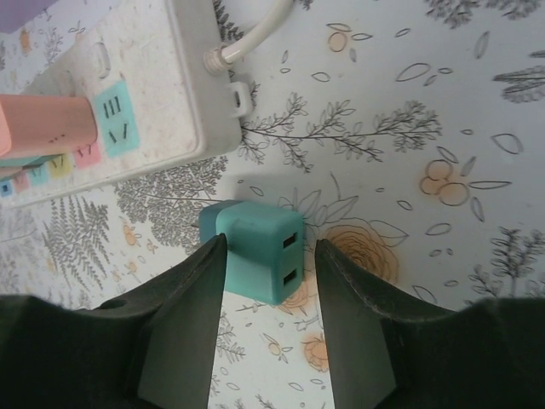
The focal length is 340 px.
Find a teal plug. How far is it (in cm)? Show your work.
Position in the image: (255, 251)
Opposite edges: (250, 299), (252, 202)
Apparent span = sqrt((252 - 250)^2 + (299 - 202)^2) = 97 px
Real span ≈ 4.5 cm
Depth = focal length * real span / apparent span = 340 * 4.5 / 97 = 15.8 cm
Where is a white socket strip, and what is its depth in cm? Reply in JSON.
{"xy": [128, 102], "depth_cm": 16.5}
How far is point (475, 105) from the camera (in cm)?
10.9
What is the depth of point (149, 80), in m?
0.152
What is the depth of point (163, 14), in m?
0.137
